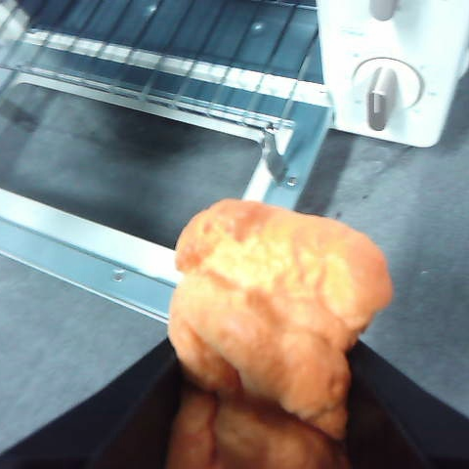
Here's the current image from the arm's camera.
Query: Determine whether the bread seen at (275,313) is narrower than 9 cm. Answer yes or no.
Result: Yes.
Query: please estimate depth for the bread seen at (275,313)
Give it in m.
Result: 0.097 m.
